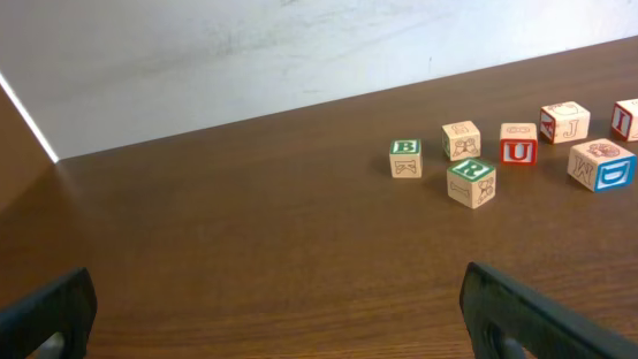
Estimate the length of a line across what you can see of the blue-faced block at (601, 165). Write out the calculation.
Physical size ≈ 4.5 cm
Endpoints: (601, 138), (601, 190)
Size in pixels = 190 - 138 = 52 px
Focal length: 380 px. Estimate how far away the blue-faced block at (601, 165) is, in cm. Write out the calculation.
Depth = focal length × physical size / size in pixels = 380 × 4.5 / 52 = 32.9 cm
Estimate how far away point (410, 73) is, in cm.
58.9
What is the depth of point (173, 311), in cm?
32.3
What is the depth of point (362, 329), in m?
0.263
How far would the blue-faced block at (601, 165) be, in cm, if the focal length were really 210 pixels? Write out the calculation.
Depth = focal length × physical size / size in pixels = 210 × 4.5 / 52 = 18.2 cm
